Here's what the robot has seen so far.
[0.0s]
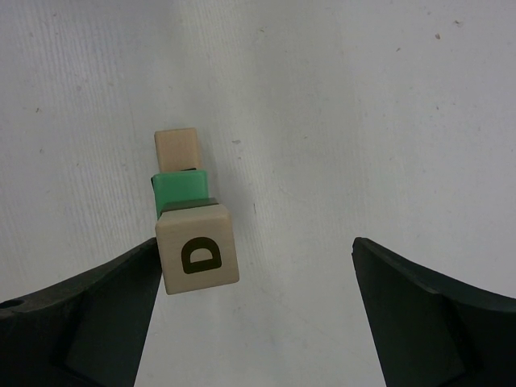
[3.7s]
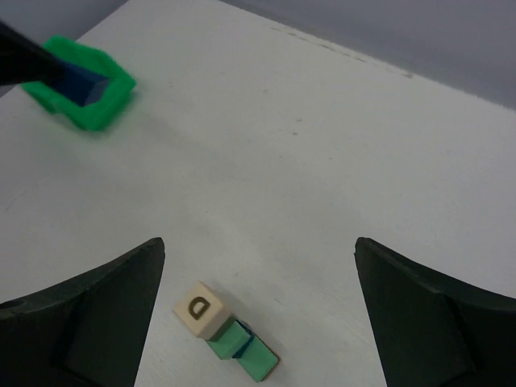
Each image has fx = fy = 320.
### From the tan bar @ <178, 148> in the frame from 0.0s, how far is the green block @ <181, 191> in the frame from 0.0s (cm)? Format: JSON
{"result_cm": 6.2}

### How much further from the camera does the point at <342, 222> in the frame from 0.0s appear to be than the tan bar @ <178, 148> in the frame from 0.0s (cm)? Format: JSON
{"result_cm": 7.8}

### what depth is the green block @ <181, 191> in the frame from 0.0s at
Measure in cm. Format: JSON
{"result_cm": 17.9}

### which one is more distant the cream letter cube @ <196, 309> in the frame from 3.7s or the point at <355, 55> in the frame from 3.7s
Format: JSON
{"result": "point at <355, 55> in the frame from 3.7s"}

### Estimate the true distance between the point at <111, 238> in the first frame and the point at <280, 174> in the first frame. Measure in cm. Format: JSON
{"result_cm": 15.6}

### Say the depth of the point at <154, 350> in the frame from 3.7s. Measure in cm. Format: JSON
{"result_cm": 37.2}

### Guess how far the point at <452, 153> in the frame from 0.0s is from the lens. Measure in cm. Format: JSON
{"result_cm": 32.5}

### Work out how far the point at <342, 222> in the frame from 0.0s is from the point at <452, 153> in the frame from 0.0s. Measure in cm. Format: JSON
{"result_cm": 13.9}

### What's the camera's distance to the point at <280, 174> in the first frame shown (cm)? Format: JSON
{"result_cm": 29.1}

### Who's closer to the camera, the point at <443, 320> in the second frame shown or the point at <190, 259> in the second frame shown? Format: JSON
{"result": "point at <443, 320> in the second frame shown"}

